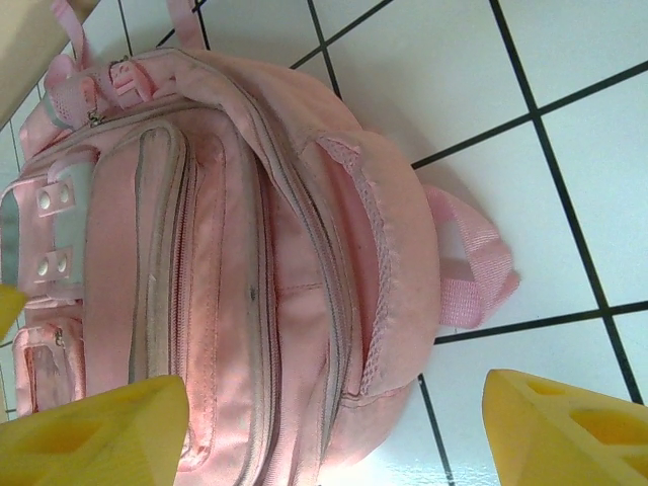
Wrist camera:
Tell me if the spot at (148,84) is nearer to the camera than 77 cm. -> yep
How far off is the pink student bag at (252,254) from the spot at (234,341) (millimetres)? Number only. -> 46
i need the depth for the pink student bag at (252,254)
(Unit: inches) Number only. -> 8.3
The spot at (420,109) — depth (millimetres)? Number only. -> 229
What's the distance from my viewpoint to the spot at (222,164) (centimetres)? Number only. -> 22.5
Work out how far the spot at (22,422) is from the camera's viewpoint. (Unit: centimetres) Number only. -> 7.0
